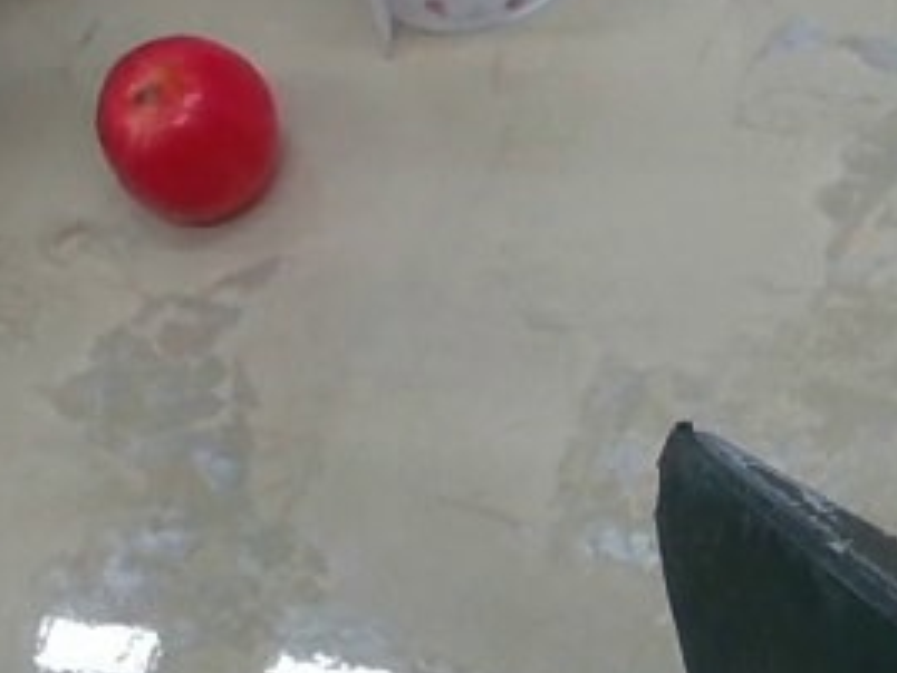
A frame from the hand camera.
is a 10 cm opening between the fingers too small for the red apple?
No.
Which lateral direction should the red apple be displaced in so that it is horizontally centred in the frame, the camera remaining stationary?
right
